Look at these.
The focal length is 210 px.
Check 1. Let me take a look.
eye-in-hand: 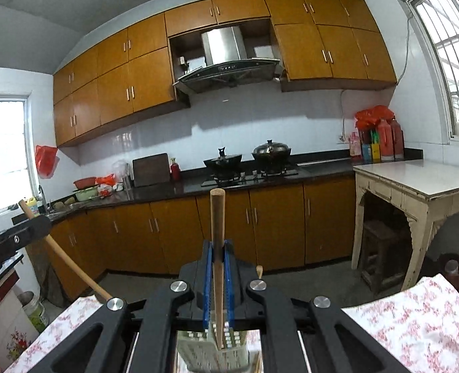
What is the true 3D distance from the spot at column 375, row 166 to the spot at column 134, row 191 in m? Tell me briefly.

Roughly 2.06 m.

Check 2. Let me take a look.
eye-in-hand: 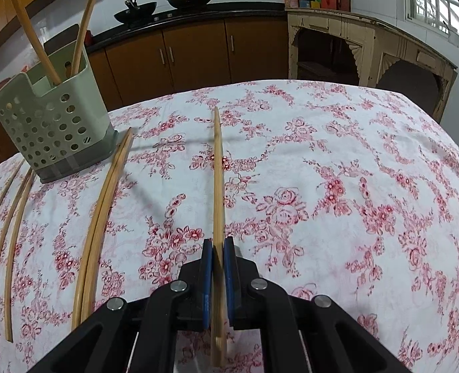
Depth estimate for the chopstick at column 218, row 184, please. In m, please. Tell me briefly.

Somewhere near 0.16 m.

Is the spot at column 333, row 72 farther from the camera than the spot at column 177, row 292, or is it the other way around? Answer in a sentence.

The spot at column 333, row 72 is further away.

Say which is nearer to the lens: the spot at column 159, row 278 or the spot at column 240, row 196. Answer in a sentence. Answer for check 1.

It looks like the spot at column 240, row 196 is nearer.

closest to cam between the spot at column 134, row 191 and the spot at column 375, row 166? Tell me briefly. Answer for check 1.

Closer: the spot at column 375, row 166

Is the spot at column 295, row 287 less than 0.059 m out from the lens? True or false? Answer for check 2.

false

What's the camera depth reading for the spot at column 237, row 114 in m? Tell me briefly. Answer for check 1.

About 1.85 m.

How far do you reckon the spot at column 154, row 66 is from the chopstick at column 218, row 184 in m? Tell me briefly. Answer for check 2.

About 1.27 m, straight-line.

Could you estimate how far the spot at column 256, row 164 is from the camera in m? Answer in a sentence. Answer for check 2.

The depth is 0.18 m.

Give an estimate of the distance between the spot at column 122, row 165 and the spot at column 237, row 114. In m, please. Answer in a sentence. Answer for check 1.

That's roughly 1.33 m.

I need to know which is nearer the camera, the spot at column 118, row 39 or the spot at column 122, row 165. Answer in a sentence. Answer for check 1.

The spot at column 118, row 39 is closer to the camera.

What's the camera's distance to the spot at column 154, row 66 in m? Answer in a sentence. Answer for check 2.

It's 1.08 m away.

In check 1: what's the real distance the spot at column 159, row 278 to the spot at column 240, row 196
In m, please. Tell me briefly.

Around 1.06 m.

